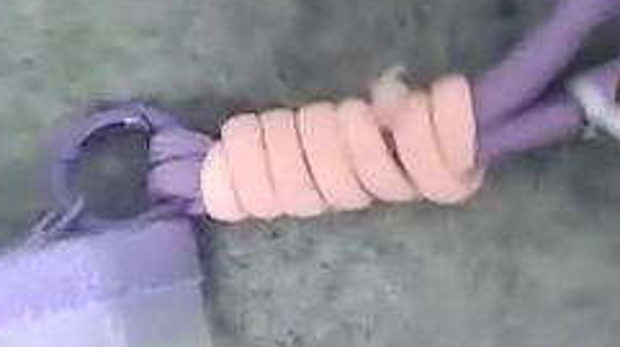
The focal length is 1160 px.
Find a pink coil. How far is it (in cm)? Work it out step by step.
Position in the image: (312, 160)
Edges: (206, 158), (475, 135)
Size in pixels = √((475 - 206)² + (158 - 135)²) = 270 px
Actual size ≈ 4.0 cm
Depth = focal length × actual size / size in pixels = 1160 × 4.0 / 270 = 17.2 cm
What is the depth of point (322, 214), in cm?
18.2
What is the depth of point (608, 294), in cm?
17.5
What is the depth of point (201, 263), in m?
0.185
